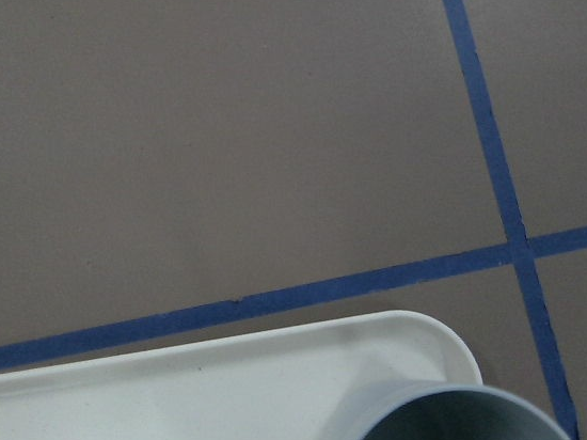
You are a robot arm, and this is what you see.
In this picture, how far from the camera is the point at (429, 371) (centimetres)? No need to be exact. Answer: 22 cm
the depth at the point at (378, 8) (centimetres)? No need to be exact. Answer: 25 cm
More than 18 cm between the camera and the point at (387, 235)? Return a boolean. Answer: True
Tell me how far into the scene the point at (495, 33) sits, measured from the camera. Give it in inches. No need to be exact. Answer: 10 in
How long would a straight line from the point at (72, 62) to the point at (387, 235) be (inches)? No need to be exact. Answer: 7 in
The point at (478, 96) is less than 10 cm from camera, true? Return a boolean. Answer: False
